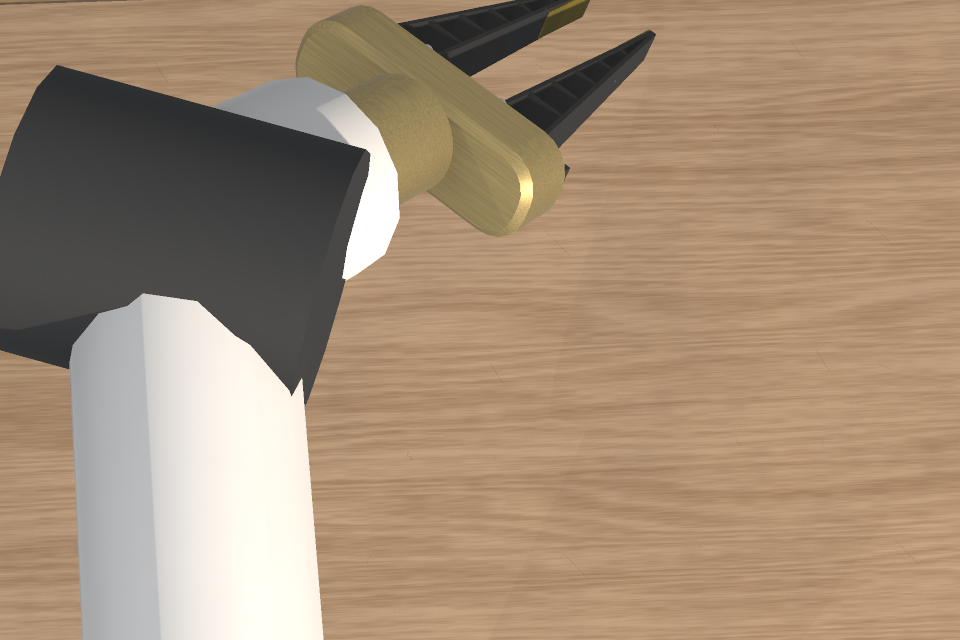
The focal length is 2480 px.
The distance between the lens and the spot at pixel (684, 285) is 1.275 m.
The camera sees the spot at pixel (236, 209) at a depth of 0.724 m.
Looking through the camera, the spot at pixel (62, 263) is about 0.725 m away.
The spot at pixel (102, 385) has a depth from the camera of 0.722 m.
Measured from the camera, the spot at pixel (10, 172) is 0.725 m away.
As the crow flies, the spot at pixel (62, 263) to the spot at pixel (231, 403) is 0.065 m.
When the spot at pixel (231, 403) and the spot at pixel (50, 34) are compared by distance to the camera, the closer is the spot at pixel (231, 403).
